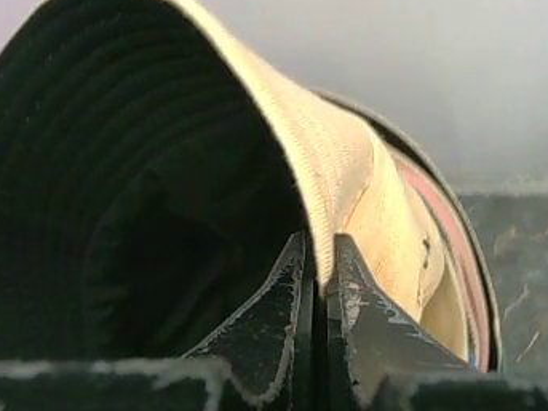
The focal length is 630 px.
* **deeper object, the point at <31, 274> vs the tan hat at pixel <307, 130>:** The point at <31, 274>
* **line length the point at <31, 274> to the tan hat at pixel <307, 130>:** 11.8cm
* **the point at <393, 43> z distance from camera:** 46.2cm
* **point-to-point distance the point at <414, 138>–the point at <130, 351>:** 40.1cm
